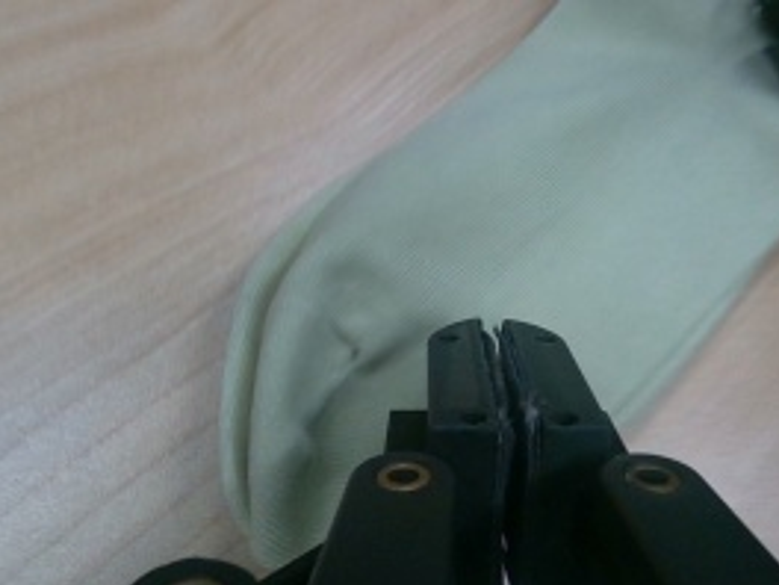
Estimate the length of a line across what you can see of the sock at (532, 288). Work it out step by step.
Real span ≈ 7.7 cm
Opposite edges: (412, 137), (635, 417)
Span in the image = √((635 − 412)² + (417 − 137)²) = 358 px
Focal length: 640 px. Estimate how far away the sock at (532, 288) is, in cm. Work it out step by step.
Depth = focal length × real span ÷ span in the image = 640 × 7.7 ÷ 358 = 13.8 cm
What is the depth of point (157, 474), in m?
0.112
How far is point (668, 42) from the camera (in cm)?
16.1
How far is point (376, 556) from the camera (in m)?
0.060
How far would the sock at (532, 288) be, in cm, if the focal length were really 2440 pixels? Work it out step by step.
Depth = focal length × real span ÷ span in the image = 2440 × 7.7 ÷ 358 = 52.5 cm
